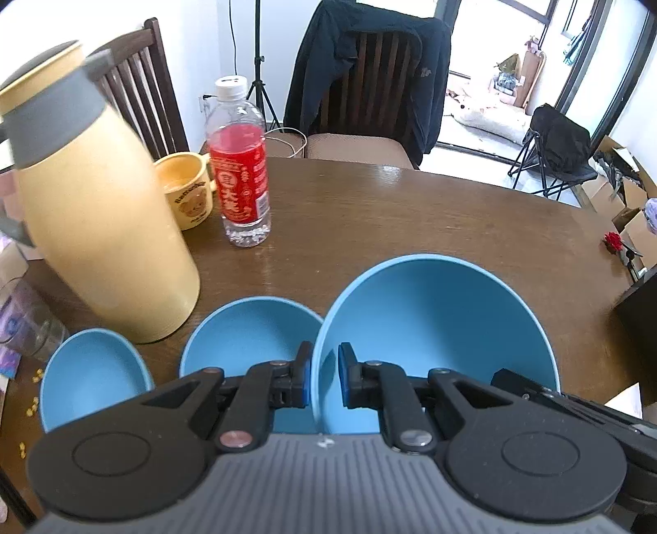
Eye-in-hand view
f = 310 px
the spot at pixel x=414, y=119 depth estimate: 99.5 cm
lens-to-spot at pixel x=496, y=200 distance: 52.3 cm
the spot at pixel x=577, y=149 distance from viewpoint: 141.6 cm
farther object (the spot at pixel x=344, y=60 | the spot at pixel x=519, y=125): The spot at pixel x=519, y=125
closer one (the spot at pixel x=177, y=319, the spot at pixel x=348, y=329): The spot at pixel x=348, y=329
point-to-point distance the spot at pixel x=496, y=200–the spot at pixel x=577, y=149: 175.0 cm
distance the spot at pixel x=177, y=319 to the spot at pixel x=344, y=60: 94.7 cm
